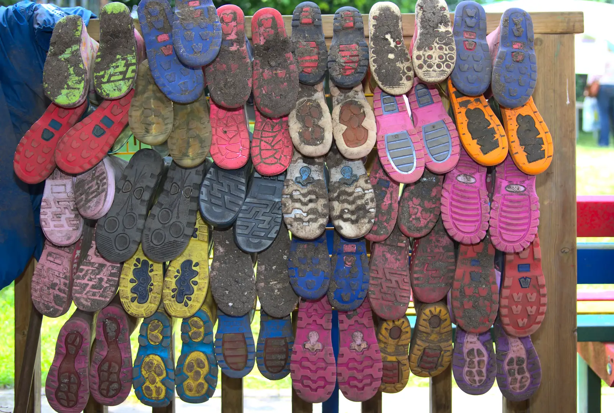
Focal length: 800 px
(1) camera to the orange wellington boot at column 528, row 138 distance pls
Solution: about 133 cm
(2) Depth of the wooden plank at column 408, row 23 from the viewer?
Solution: about 142 cm
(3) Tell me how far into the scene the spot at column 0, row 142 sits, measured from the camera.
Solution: about 142 cm
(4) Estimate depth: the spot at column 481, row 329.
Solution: about 136 cm
